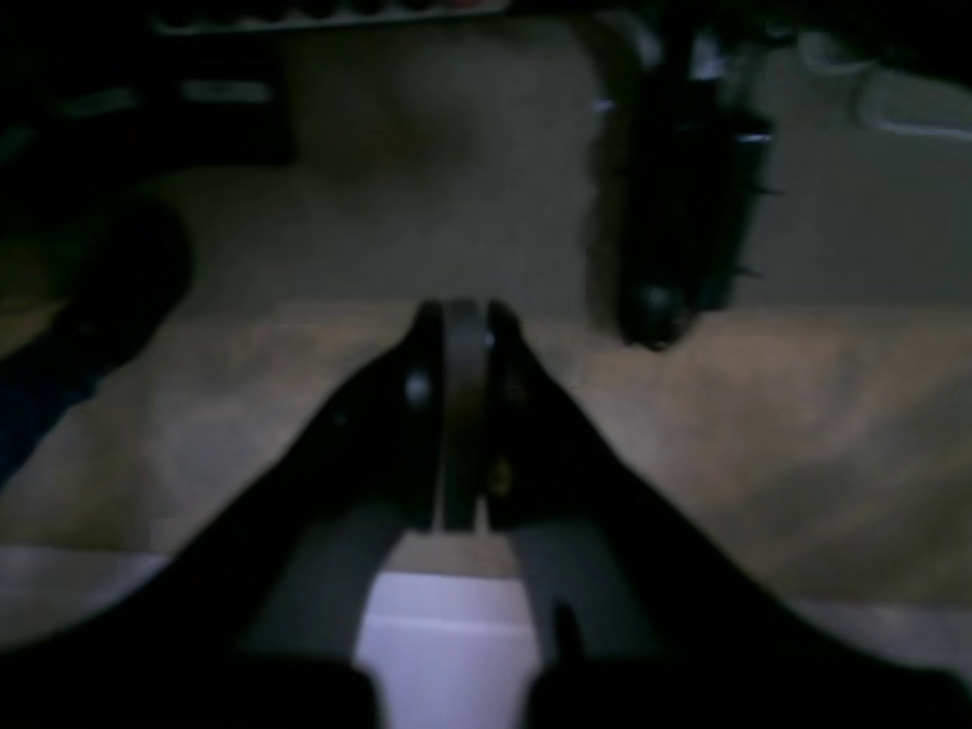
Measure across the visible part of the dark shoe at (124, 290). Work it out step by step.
Real span ≈ 21.0 cm
Endpoints: (55, 375), (180, 223)
Span in the image = √((180 − 55)² + (375 − 223)²) = 197 px
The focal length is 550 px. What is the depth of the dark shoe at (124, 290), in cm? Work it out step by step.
Distance from the camera = focal length × real span / span in the image = 550 × 21.0 / 197 = 58.6 cm
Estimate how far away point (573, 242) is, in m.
0.603
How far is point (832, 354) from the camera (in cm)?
66.2
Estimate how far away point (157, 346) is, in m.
0.723
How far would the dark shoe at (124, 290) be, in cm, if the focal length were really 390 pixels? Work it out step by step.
Distance from the camera = focal length × real span / span in the image = 390 × 21.0 / 197 = 41.6 cm
